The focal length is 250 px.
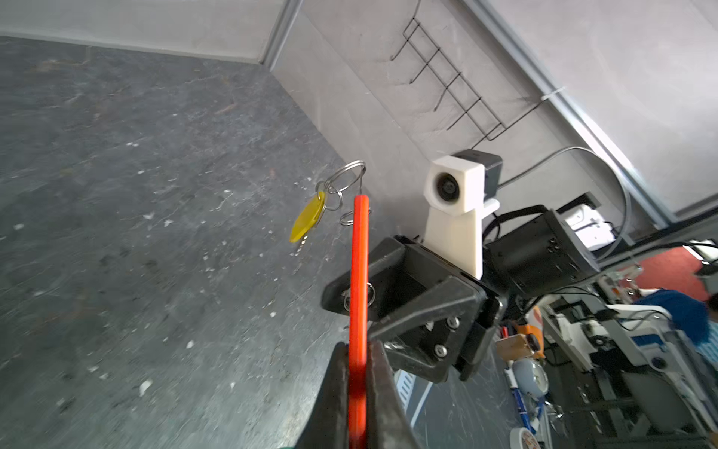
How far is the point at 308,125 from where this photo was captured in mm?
761

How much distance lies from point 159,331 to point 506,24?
785 millimetres

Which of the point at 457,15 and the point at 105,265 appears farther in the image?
the point at 457,15

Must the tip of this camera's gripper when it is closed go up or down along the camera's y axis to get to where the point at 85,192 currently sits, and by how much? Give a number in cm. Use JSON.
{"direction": "up", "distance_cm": 7.6}

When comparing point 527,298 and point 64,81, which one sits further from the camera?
point 64,81

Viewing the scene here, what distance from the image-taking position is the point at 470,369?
0.17 metres

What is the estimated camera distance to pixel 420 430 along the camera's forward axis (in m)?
0.45

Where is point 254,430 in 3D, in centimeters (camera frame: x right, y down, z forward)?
(-12.9, 25.1, 31.0)

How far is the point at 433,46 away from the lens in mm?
623

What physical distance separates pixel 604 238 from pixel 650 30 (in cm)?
56.0

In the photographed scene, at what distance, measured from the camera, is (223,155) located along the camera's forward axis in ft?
1.66

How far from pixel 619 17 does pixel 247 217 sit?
0.79 m

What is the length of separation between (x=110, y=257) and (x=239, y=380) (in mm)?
217

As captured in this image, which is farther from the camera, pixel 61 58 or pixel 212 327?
pixel 61 58

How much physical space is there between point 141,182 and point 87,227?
0.299 feet

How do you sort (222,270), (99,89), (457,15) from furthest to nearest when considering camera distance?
(457,15)
(99,89)
(222,270)

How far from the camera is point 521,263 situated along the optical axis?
8.27 inches

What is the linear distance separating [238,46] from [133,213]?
0.56m

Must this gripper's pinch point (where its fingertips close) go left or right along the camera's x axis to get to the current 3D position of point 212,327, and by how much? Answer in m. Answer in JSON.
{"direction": "left", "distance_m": 0.197}

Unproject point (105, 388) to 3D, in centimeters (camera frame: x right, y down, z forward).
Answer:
(-25.8, 16.7, 25.6)

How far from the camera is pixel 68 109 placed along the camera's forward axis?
371 millimetres

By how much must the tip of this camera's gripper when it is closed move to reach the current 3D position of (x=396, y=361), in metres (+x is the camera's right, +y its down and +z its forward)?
(0.023, 0.032, 0.055)

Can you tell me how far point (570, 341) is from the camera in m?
1.05

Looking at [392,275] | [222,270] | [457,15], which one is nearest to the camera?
[392,275]

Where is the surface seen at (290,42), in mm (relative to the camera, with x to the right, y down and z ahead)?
(-214, -497, 786)

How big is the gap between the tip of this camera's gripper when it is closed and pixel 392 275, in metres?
0.12

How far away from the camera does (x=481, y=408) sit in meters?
0.57
